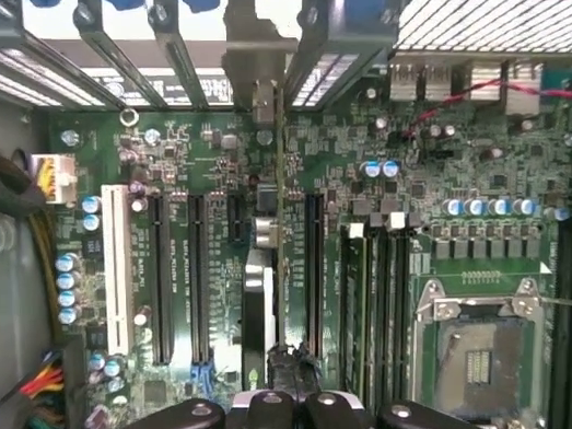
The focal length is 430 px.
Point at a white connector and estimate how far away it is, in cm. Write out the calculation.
Position in the image: (113, 195)
Endpoints: (114, 185), (121, 354)
Size in pixels = √((121 - 114)² + (354 - 185)²) = 169 px
True size ≈ 8.6 cm
Distance from the camera = focal length × true size / size in pixels = 430 × 8.6 / 169 = 21.9 cm
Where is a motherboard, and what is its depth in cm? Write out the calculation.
Position in the image: (412, 241)
Endpoints: (60, 258), (556, 249)
Size in pixels = √((556 - 60)² + (258 - 249)²) = 496 px
True size ≈ 27.0 cm
Distance from the camera = focal length × true size / size in pixels = 430 × 27.0 / 496 = 23.4 cm
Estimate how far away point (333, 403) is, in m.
0.109
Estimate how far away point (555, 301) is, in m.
0.227
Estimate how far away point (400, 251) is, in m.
0.231
